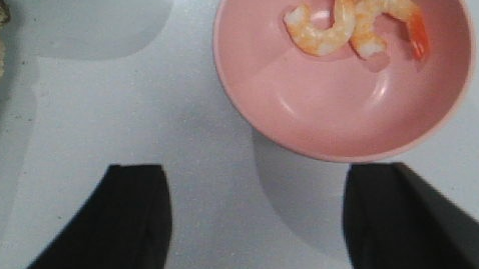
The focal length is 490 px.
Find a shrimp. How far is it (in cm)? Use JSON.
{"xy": [314, 40], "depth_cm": 30.0}
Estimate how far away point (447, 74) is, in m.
0.266
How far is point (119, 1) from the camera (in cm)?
34.4
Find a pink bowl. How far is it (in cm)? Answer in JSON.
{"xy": [336, 107], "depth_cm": 29.3}
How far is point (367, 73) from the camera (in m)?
0.300
